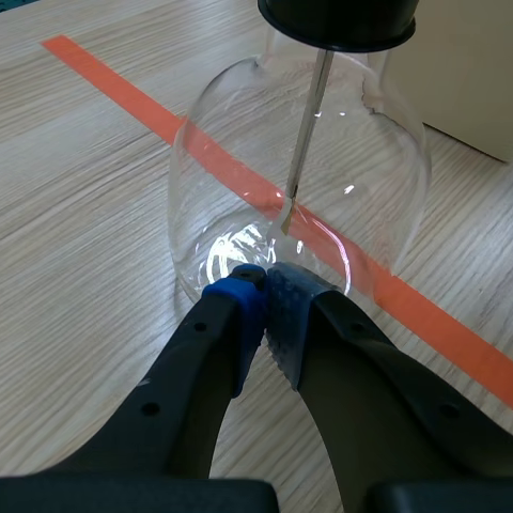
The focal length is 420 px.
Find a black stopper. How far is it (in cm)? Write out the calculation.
Pixel: (340, 26)
Endpoints: (273, 26), (414, 26)
Span in the image = 414 − 273 = 141 px
Actual span ≈ 3.4 cm
Depth = focal length × actual span / span in the image = 420 × 3.4 / 141 = 10.1 cm
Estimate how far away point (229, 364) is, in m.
0.100
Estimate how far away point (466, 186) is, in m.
0.237
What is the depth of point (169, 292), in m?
0.189
